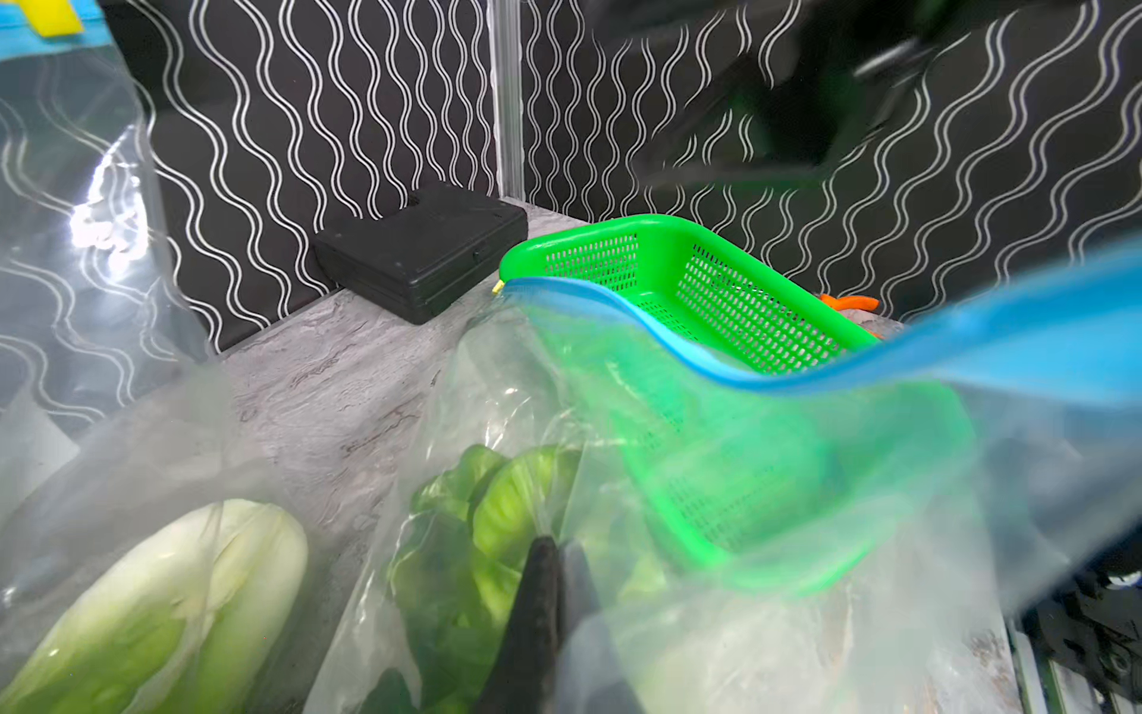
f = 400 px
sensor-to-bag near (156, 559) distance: 201 mm
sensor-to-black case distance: 464 mm
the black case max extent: 252 mm
